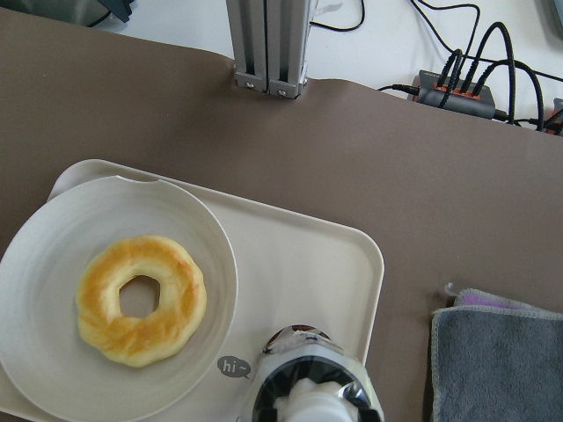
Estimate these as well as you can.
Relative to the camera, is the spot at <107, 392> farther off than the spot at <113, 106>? No
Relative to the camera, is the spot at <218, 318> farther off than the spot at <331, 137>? No
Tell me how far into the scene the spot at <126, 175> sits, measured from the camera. Somewhere near 380 mm.
